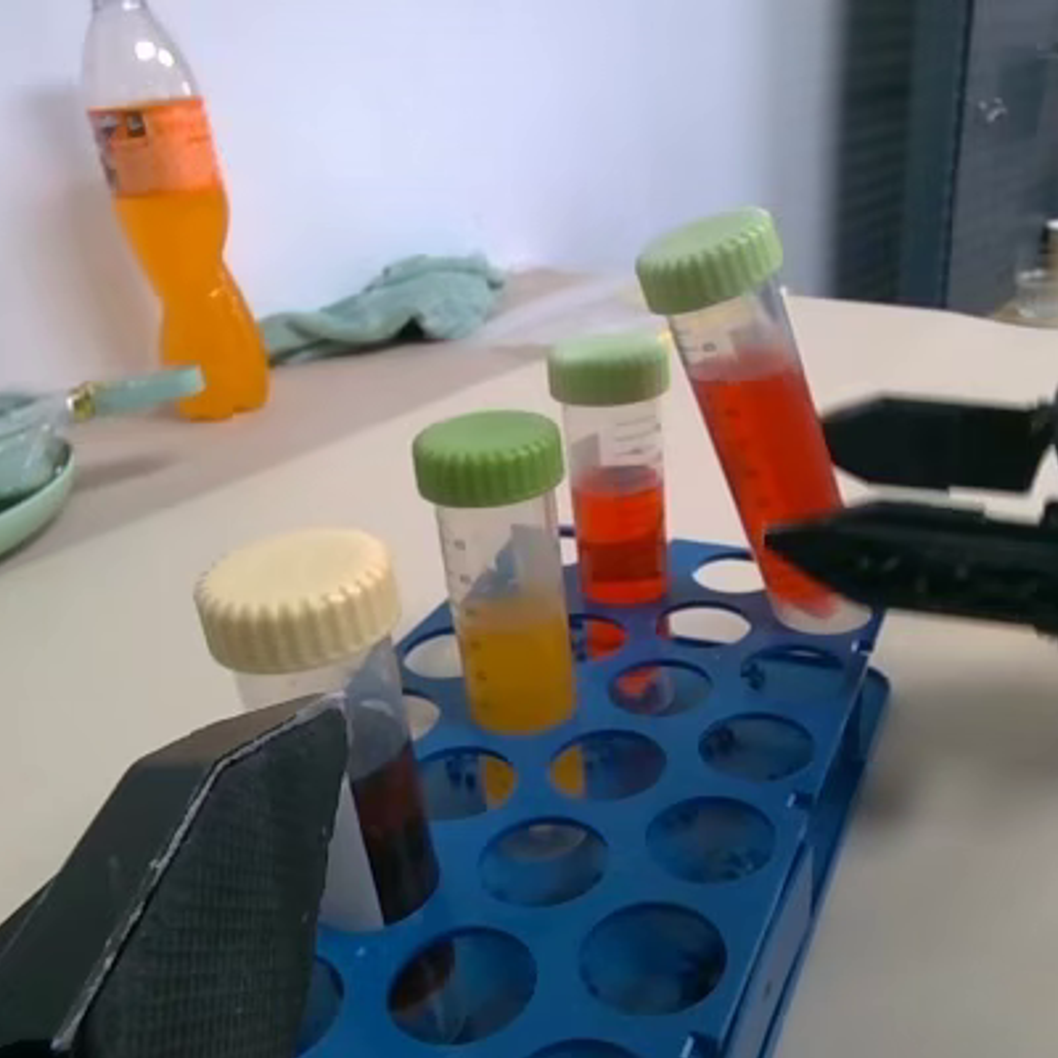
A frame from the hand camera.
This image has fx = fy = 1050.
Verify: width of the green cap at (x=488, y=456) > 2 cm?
Yes.
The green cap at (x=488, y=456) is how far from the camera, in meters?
It's about 0.227 m away.
